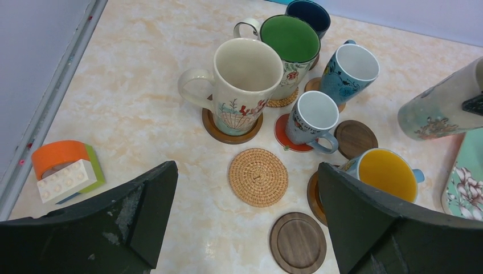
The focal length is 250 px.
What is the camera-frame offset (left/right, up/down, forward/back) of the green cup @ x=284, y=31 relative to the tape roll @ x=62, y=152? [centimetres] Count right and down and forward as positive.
(30.6, -20.2, 10.6)

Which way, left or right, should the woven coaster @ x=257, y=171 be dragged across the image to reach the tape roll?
left

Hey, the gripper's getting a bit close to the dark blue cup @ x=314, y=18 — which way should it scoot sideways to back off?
left

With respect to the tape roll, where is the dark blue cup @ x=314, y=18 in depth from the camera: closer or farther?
farther

